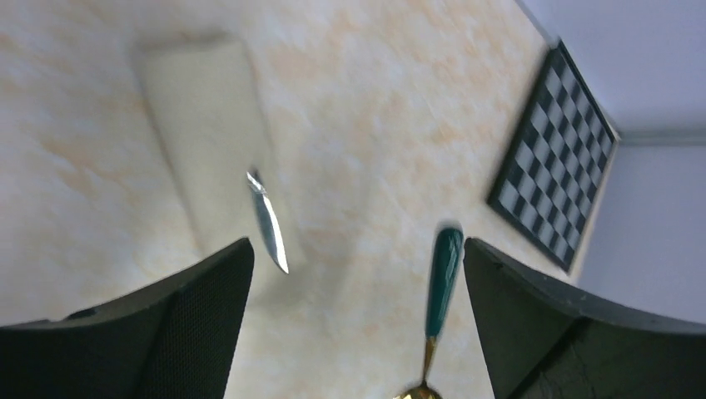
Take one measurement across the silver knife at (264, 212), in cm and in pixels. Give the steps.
Real size ≈ 10.7 cm
Endpoints: (251, 169), (283, 272)
Size in pixels = √((283 − 251)² + (272 − 169)²) = 108 px
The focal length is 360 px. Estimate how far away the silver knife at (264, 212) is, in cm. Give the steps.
Depth = focal length × real size ÷ size in pixels = 360 × 10.7 ÷ 108 = 35.7 cm
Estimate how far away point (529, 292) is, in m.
0.090
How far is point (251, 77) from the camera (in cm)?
32.4
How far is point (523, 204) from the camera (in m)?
0.591
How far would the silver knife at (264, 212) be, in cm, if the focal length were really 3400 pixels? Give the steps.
Depth = focal length × real size ÷ size in pixels = 3400 × 10.7 ÷ 108 = 336.9 cm
